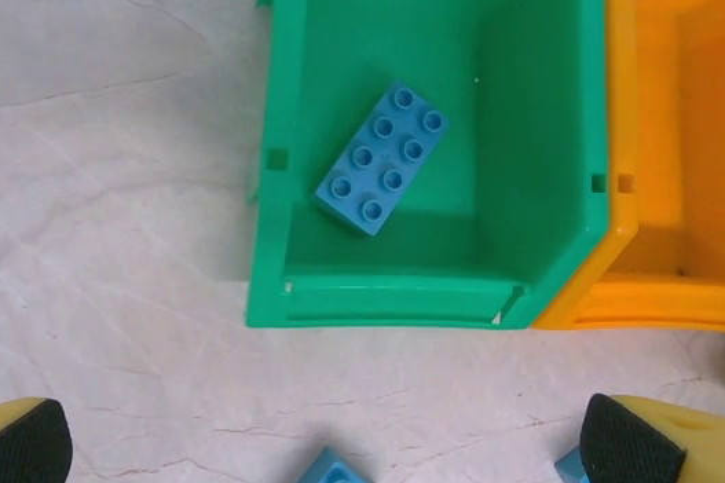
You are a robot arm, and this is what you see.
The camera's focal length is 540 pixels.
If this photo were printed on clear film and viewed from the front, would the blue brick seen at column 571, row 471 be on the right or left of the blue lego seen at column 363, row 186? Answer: right
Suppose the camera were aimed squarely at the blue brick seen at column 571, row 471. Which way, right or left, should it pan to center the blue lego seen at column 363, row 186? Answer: left
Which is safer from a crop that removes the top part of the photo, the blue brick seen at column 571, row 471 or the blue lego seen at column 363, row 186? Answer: the blue brick
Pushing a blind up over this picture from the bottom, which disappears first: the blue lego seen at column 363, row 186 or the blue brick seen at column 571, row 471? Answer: the blue brick
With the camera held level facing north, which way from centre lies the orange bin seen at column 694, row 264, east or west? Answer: east
